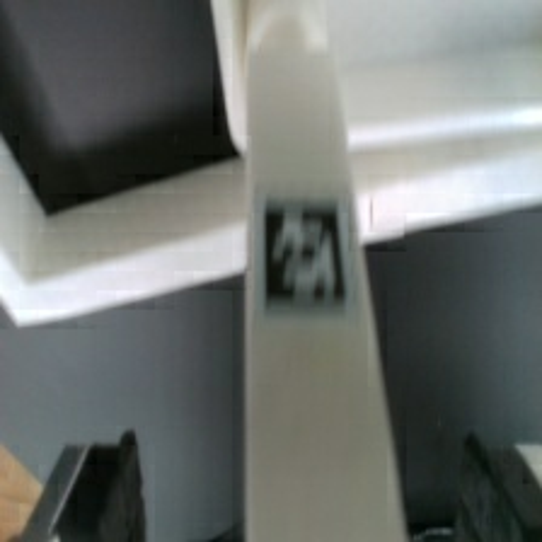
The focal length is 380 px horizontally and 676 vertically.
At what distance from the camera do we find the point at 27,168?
0.214 m

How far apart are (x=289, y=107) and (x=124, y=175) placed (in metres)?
0.130

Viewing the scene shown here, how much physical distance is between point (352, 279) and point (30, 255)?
19.6cm

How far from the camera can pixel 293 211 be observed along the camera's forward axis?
106 millimetres

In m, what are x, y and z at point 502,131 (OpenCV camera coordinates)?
(0.102, -0.034, 0.172)

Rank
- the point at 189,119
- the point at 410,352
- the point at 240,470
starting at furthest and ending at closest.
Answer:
the point at 240,470, the point at 410,352, the point at 189,119

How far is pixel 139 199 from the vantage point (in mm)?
216

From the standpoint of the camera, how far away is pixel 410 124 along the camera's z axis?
17.7 centimetres

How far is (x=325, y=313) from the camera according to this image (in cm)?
9.4

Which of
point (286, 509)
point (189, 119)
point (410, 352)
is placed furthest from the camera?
point (410, 352)

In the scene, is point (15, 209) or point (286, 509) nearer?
point (286, 509)

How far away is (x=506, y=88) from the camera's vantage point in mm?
175

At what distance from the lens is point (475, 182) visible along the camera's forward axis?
18.0cm

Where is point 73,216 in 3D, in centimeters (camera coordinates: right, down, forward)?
(-11.7, -1.6, 22.3)

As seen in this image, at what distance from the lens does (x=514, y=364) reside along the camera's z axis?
30.8cm

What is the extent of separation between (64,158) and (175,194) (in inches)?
2.44

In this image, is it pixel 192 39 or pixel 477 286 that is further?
pixel 477 286

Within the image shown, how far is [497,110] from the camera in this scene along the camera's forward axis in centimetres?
17.1

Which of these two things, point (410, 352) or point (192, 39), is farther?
point (410, 352)

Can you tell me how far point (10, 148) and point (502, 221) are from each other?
284 millimetres

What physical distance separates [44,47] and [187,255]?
3.37 inches

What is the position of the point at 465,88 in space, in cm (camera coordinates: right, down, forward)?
(8.9, -4.7, 17.9)
